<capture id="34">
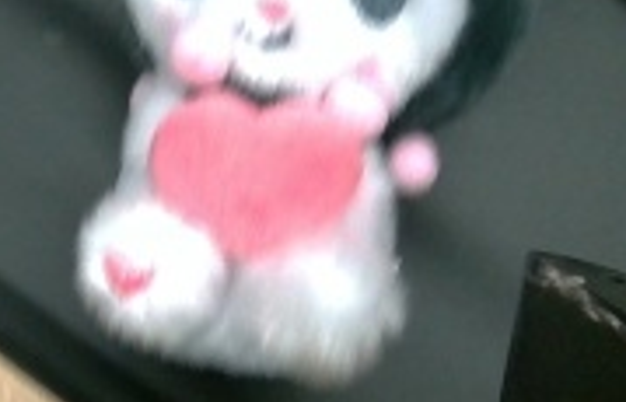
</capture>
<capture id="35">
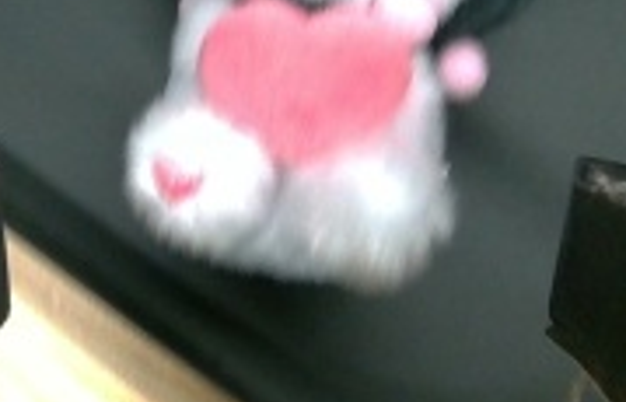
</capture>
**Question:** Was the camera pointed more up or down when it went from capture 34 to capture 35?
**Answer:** Down

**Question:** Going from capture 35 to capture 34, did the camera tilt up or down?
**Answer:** Up

